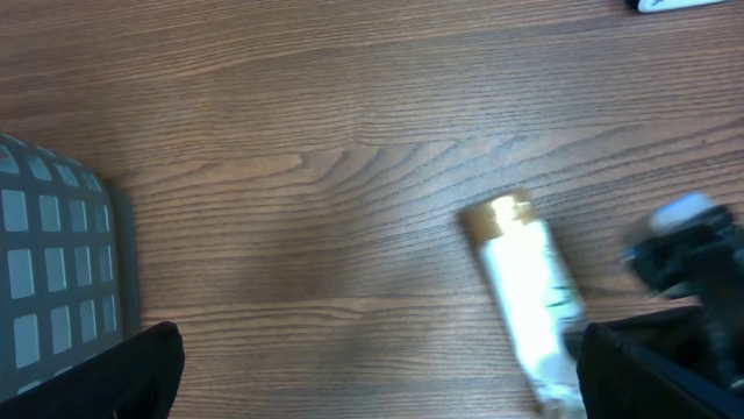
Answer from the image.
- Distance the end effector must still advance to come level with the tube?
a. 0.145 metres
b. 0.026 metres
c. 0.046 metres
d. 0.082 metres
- a. 0.145 metres
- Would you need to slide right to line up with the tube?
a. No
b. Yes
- b. Yes
